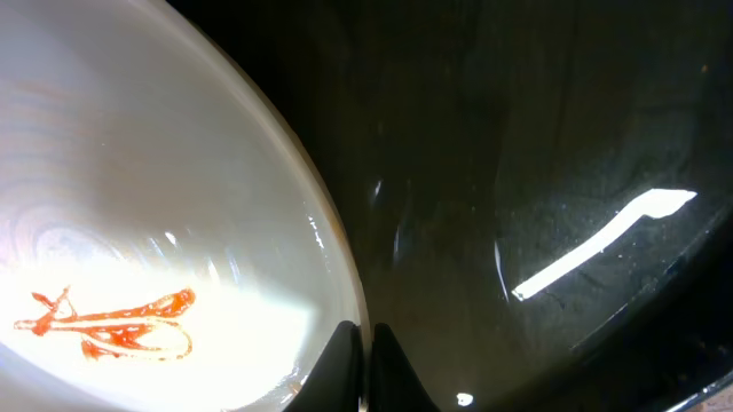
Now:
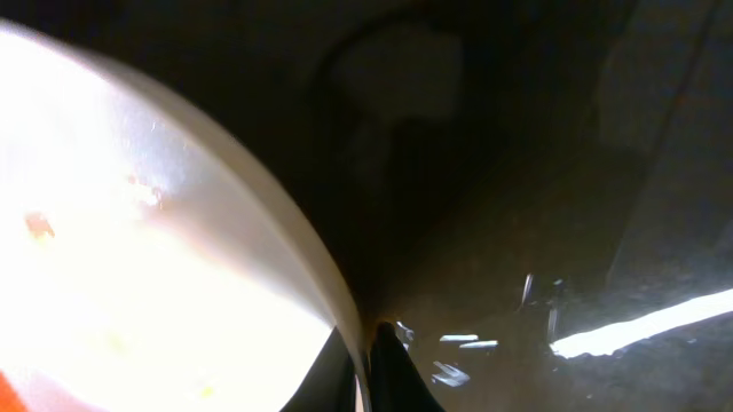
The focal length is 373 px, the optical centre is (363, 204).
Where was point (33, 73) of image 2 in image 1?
out of view
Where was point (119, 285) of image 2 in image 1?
[53, 242]
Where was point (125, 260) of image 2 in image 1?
[54, 209]
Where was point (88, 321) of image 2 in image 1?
[23, 297]
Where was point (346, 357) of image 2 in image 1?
on the gripper
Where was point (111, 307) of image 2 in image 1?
[48, 272]
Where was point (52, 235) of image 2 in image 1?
out of view
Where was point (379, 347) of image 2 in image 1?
on the gripper
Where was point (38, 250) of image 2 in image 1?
out of view
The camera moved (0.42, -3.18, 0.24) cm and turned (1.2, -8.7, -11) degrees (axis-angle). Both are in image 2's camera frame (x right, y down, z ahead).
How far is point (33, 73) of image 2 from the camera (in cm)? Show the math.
Match in image 1: out of view, so can't triangulate
Estimated depth: about 10.3 cm
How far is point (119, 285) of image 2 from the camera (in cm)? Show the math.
Match in image 1: (53, 242)
Lens distortion: small
With the camera's turn undone = (53, 242) rotated by (-1.2, 8.7, 11) degrees = (136, 197)
Shift in y = 197 - 285 = -88 px
Pixels from centre = 197 - 204 = -7 px
Depth = (focal length * move down - pixels from centre * move ahead) / shift = (373 * (-3.18) - (-7) * 0.24) / (-88) = (-1186.14 - (-1.68)) / (-88) = -1184.46 / (-88) = 13.5 cm
